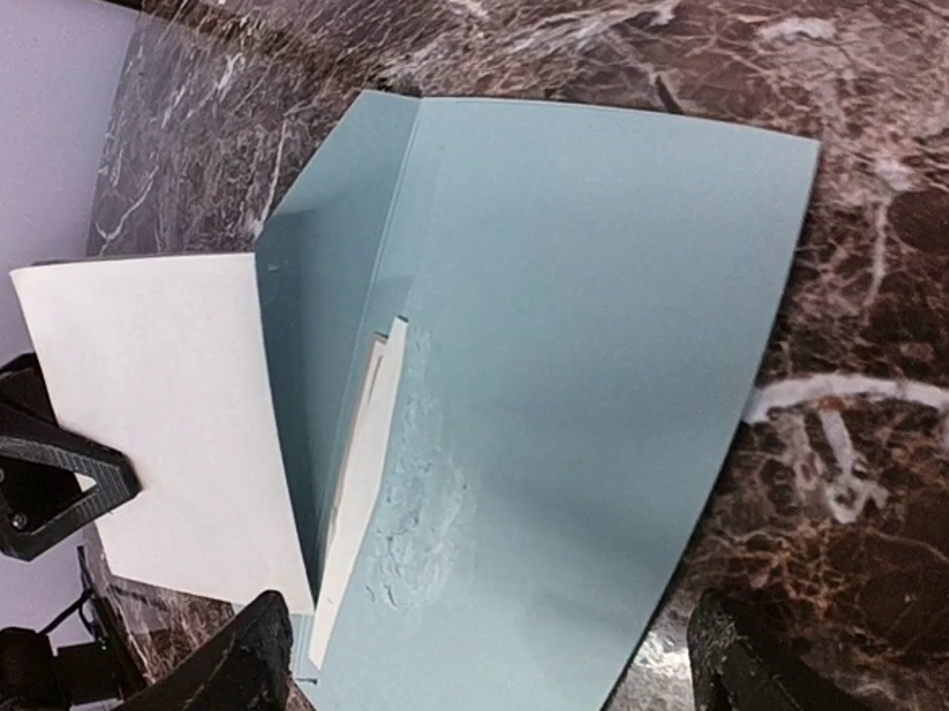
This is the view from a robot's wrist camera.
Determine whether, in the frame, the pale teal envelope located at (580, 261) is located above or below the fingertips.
Above
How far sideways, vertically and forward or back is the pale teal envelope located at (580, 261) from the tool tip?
Right 1.9cm; up 5.3cm; forward 5.1cm
